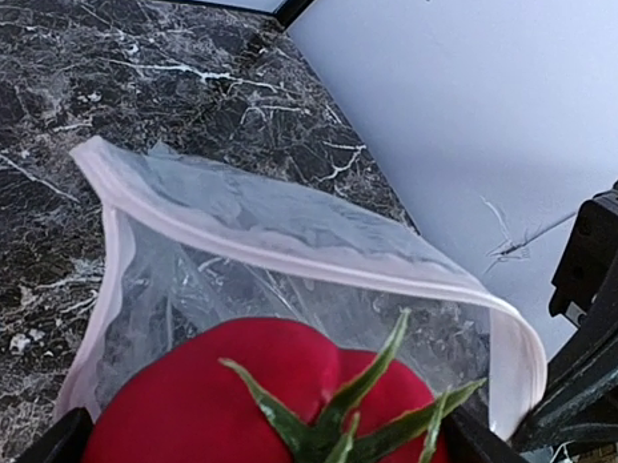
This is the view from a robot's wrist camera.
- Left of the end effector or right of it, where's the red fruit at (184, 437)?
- left
